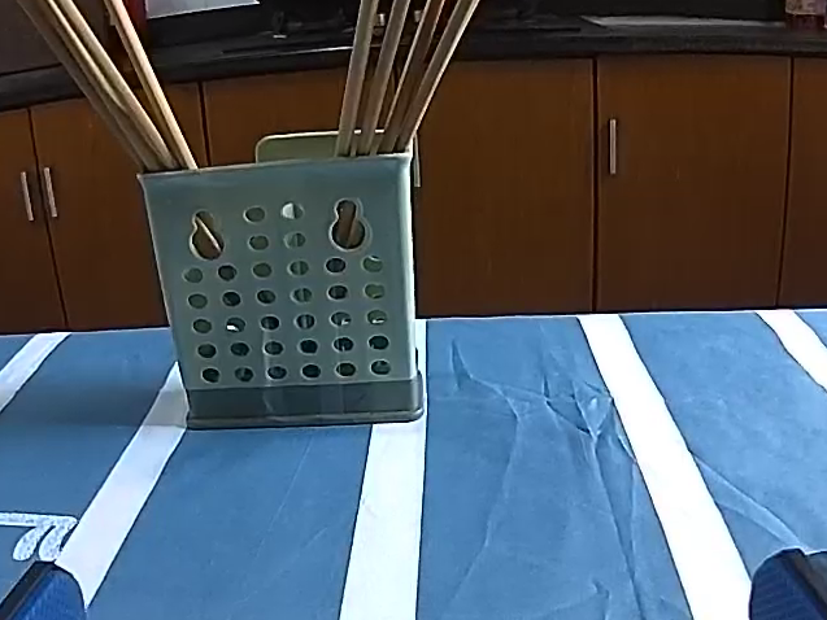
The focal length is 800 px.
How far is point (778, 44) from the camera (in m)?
1.405
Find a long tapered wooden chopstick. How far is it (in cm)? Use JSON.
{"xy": [157, 103], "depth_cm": 34.8}
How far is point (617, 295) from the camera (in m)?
1.624
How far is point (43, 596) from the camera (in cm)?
9.9
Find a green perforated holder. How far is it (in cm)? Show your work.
Pixel: (294, 326)
Opposite edges: (273, 136), (290, 424)
Span in pixels = sqrt((290 - 273)**2 + (424 - 136)**2) = 289 px
Actual span ~ 15.4 cm
Distance = focal length * actual span / span in pixels = 800 * 15.4 / 289 = 42.6 cm
